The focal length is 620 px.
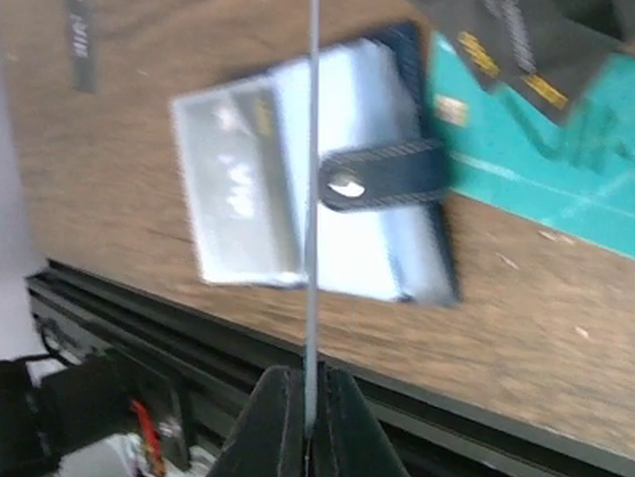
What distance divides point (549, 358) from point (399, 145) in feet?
0.277

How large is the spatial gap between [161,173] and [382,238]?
20.7cm

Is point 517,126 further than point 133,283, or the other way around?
point 133,283

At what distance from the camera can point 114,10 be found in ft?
1.307

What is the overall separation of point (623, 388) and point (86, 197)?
0.436 m

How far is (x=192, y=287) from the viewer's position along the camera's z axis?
15.67 inches

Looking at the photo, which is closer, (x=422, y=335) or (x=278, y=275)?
(x=422, y=335)

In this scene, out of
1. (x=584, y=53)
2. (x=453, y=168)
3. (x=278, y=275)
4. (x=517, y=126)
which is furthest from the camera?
(x=278, y=275)

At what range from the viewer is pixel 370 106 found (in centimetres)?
22.3

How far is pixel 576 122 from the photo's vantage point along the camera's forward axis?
17.9 cm

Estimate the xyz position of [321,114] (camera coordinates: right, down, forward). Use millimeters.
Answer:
(2, -49, 243)

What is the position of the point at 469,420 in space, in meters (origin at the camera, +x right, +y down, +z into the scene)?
(0.059, 0.070, 0.252)

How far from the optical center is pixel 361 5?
0.764 feet

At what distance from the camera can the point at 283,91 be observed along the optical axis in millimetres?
270

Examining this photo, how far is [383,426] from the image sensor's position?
0.939 feet

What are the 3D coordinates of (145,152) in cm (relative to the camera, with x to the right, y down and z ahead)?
(-11.4, -5.7, 40.7)

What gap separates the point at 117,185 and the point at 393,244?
288mm

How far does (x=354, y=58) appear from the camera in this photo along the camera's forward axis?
0.222m

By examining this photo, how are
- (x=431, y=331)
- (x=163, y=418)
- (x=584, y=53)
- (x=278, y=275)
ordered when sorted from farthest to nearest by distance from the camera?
1. (x=163, y=418)
2. (x=278, y=275)
3. (x=431, y=331)
4. (x=584, y=53)

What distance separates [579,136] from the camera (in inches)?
7.07

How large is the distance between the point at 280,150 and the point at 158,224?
0.551ft

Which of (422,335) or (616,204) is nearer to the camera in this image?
(616,204)

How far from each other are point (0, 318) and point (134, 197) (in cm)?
39.8
